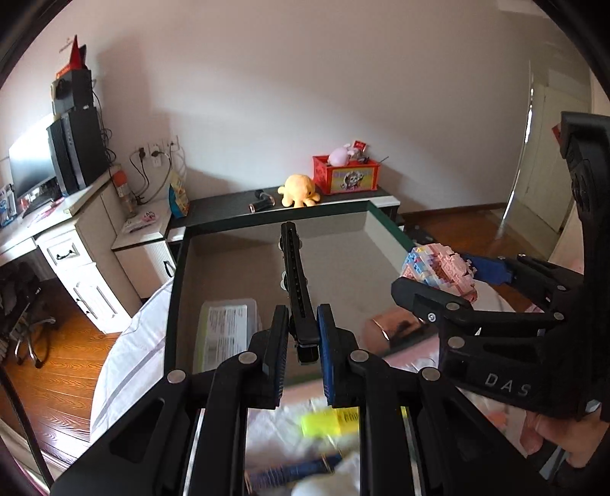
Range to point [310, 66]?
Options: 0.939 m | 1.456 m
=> 0.939 m
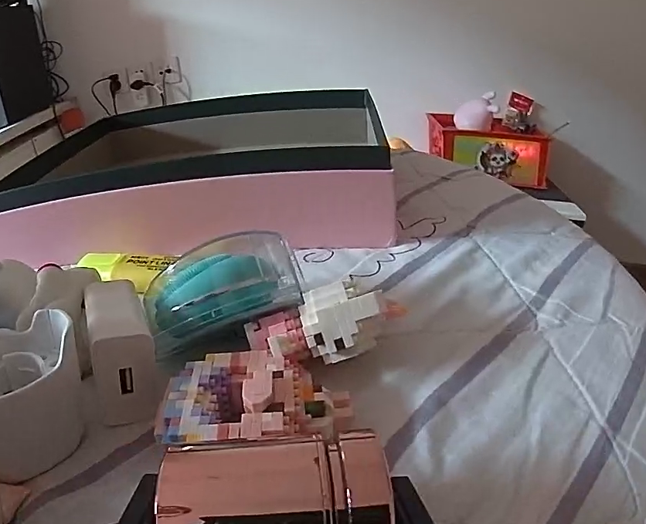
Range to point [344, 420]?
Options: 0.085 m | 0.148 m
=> 0.148 m
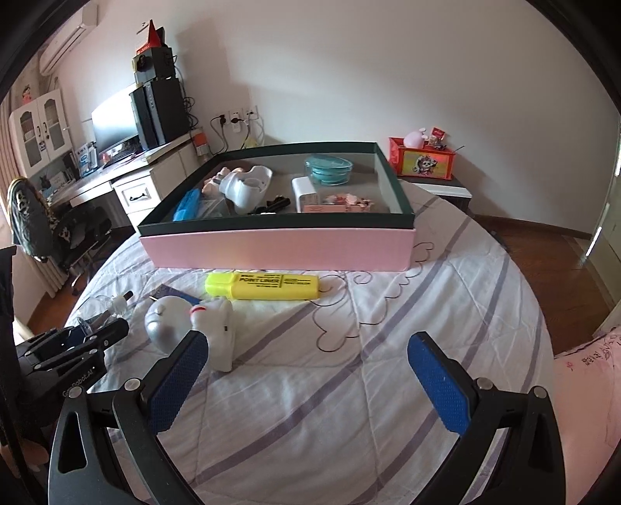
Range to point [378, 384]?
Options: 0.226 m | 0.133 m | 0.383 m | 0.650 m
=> 0.133 m
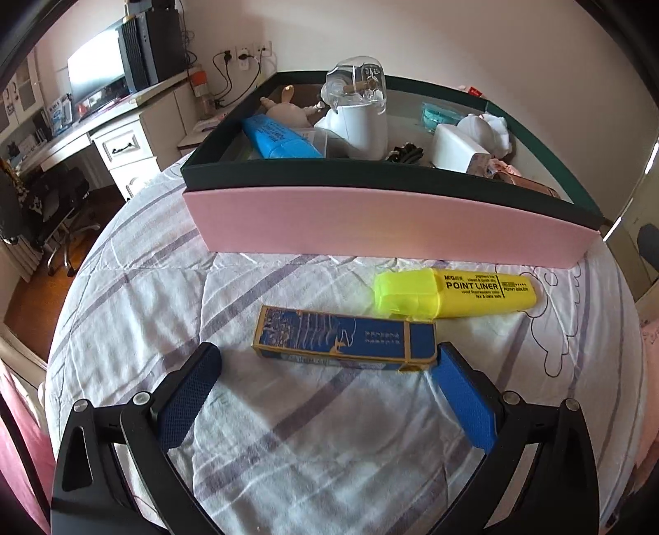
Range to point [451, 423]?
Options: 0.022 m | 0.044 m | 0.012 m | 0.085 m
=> 0.085 m
